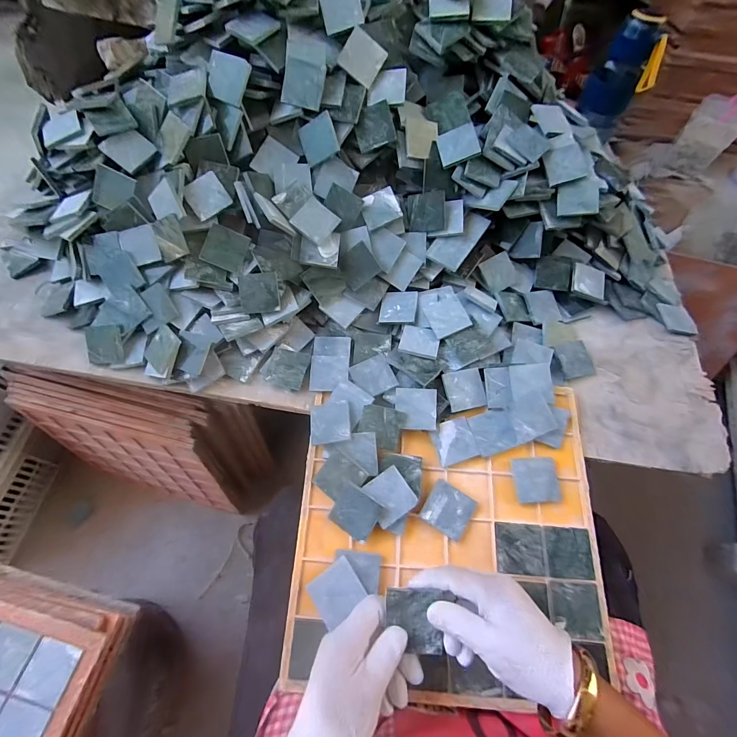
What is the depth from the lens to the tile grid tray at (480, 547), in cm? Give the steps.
Opposite edges: (287, 612), (608, 612)
Actual size across the line of sight ≈ 35.4 cm
Apparent size = 608 - 287 = 321 px
Focal length ≈ 360 px
Distance = focal length · actual size / apparent size = 360 · 35.4 / 321 = 39.7 cm
